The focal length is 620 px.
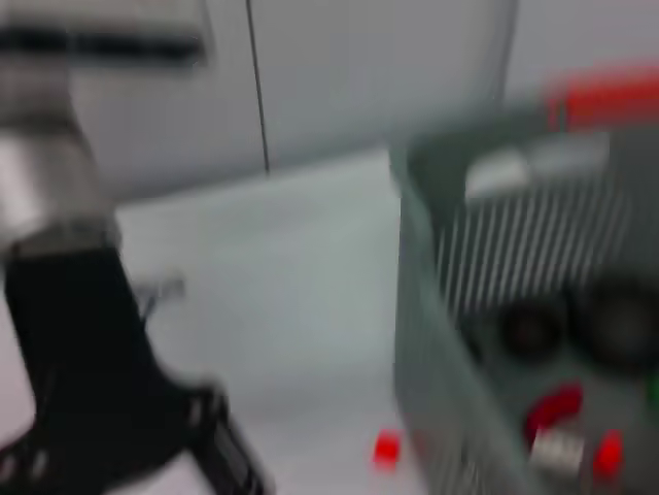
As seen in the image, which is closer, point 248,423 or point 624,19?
point 248,423

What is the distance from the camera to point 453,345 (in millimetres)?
292

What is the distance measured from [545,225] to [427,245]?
181 mm

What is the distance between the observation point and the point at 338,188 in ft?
1.994

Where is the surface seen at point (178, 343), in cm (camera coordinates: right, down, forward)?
(-12.2, 7.2, 48.5)

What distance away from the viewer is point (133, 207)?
595mm

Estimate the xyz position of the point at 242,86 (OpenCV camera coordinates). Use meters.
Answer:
(-0.090, -0.159, 0.603)

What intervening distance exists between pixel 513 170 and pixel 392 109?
0.489ft

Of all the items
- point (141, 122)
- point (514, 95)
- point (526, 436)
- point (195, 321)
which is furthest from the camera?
point (514, 95)

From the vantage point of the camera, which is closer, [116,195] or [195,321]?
[195,321]

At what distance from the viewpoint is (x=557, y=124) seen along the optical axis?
1.301ft

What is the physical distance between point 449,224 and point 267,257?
182mm

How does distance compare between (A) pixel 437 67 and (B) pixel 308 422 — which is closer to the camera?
(B) pixel 308 422

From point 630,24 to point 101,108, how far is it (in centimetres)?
45.8

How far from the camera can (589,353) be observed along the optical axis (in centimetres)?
45.8

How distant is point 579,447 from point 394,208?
261 millimetres

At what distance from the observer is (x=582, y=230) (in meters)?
0.472

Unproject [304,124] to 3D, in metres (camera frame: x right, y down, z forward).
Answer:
(-0.033, -0.133, 0.654)

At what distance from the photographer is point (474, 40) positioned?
0.663 m

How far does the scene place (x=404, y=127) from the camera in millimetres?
699

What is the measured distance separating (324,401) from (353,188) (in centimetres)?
23.5

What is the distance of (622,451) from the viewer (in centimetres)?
41.4

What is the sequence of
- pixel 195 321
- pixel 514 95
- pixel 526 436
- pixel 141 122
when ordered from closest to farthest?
pixel 526 436
pixel 195 321
pixel 141 122
pixel 514 95
